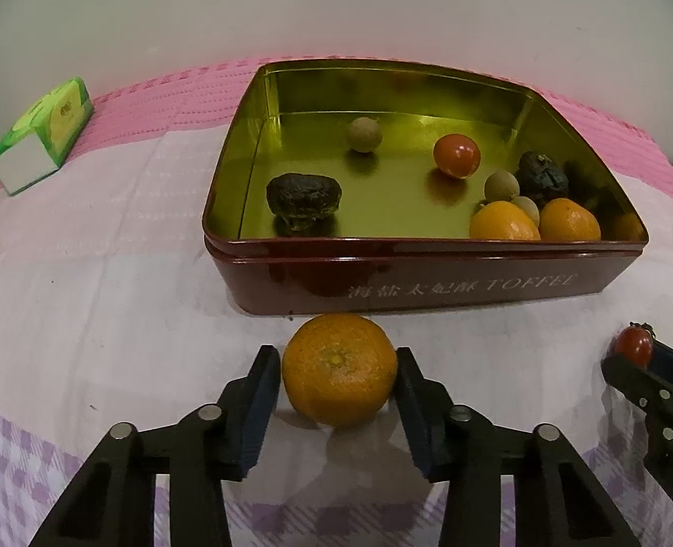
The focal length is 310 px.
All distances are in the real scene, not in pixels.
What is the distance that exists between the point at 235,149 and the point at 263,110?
0.268ft

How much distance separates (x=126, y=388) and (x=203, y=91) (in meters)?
0.283

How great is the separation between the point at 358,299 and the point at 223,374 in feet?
0.213

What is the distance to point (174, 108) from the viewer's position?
9.45 inches

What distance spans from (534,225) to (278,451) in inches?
5.97

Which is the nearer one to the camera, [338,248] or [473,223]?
[338,248]

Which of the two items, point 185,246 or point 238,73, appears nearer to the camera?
point 185,246

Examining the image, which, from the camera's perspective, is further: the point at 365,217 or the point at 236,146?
the point at 365,217

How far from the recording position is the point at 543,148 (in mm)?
199

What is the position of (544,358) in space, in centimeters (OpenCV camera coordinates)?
(10.3, 4.2, 12.3)

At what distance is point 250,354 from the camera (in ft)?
0.406

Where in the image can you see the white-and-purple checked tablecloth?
(57, 314)

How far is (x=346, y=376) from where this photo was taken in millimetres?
92

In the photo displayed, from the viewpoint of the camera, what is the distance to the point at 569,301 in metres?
0.140

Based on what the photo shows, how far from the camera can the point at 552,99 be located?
0.282 m

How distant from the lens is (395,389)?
0.345 feet

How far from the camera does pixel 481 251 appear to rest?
0.102 metres

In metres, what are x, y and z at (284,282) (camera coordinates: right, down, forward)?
(-0.019, 0.003, 0.112)
